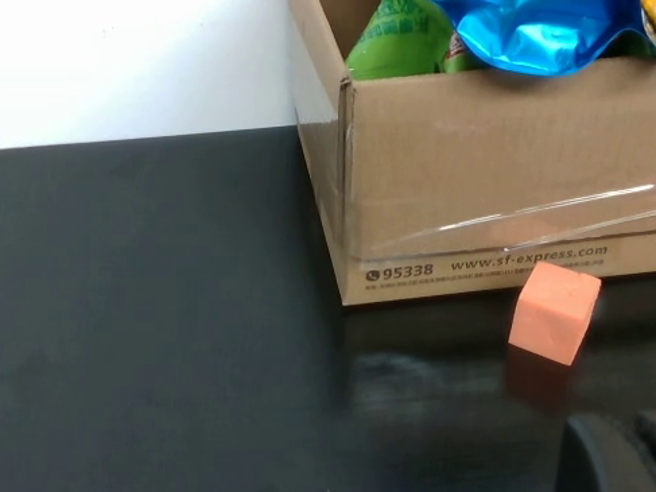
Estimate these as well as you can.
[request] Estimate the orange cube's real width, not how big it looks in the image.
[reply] The orange cube: about 3.9 cm.
